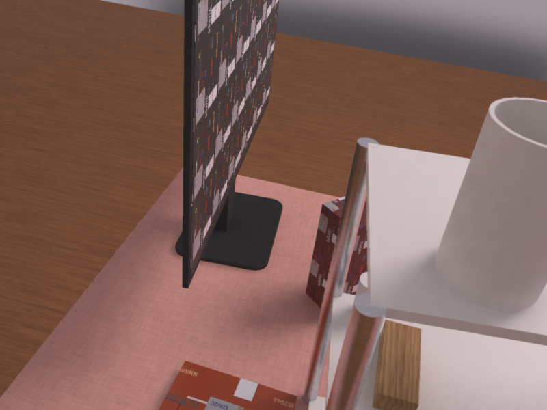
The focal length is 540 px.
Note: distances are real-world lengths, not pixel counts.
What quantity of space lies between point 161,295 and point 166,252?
0.351ft

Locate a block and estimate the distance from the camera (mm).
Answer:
[398, 367], 516 mm

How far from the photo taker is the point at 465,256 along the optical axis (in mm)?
338

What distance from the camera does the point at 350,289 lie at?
846 millimetres

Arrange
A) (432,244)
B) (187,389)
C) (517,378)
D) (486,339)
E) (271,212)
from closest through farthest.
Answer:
1. (432,244)
2. (517,378)
3. (486,339)
4. (187,389)
5. (271,212)

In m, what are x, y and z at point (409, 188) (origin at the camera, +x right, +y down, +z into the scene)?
(0.114, -0.013, 0.452)

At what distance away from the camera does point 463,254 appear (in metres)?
0.339

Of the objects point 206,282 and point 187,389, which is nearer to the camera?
point 187,389

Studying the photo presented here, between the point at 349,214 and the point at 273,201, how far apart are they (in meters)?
0.562

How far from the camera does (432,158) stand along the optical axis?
1.644ft

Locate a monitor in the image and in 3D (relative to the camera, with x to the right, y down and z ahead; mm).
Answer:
(225, 132), at (-69, -103, 771)

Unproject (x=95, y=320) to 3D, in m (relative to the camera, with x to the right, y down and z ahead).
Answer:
(-0.270, 0.175, 0.817)

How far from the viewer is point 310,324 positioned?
2.804ft

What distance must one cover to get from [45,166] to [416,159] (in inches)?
102.81

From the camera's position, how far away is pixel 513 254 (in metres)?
0.317

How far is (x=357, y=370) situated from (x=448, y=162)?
23.1 cm

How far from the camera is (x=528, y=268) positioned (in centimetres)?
32.2

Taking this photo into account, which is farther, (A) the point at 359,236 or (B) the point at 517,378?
(A) the point at 359,236

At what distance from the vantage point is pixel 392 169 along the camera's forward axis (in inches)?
18.77
